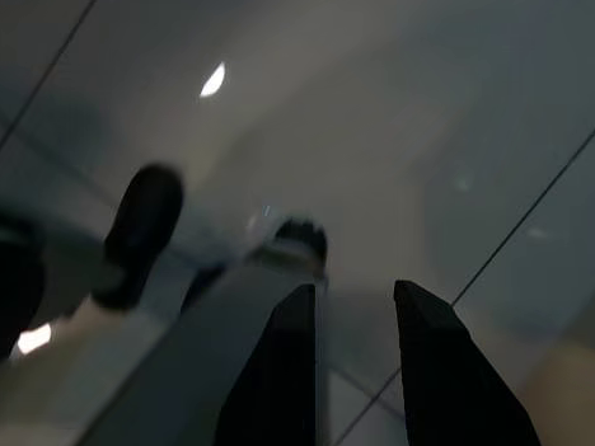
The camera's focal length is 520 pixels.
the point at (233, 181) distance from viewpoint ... 58.6 centimeters
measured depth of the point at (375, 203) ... 57.7 centimeters
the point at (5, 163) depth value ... 60.2 centimeters
